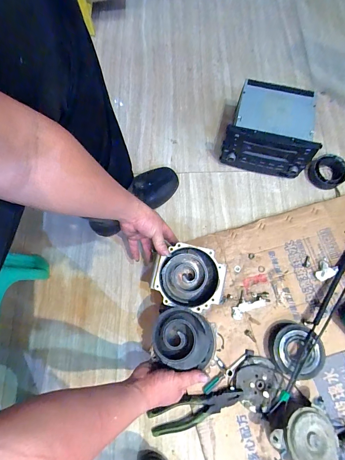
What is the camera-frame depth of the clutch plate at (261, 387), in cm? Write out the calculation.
Edges: (271, 362), (243, 404)
Real size across the view: about 10.6 cm
Size in the image = sqrt((271 - 243)^2 + (404 - 362)^2) = 50 px
Focal length: about 260 px
Depth = focal length * real size / size in the image = 260 * 10.6 / 50 = 55.1 cm
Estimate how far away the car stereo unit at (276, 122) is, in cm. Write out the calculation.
Edges: (226, 127), (322, 146)
Real size across the view: about 25.1 cm
Size in the image = sqrt((322 - 226)^2 + (146 - 127)^2) = 98 px
Depth = focal length * real size / size in the image = 260 * 25.1 / 98 = 66.6 cm
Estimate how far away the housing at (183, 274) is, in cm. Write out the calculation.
Edges: (152, 271), (223, 286)
Real size across the view: about 15.0 cm
Size in the image = sqrt((223 - 152)^2 + (286 - 271)^2) = 73 px
Depth = focal length * real size / size in the image = 260 * 15.0 / 73 = 53.4 cm
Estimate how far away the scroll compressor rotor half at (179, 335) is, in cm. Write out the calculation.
Edges: (152, 339), (215, 339)
Real size across the view: about 11.5 cm
Size in the image = 215 - 152 = 63 px
Depth = focal length * real size / size in the image = 260 * 11.5 / 63 = 47.5 cm
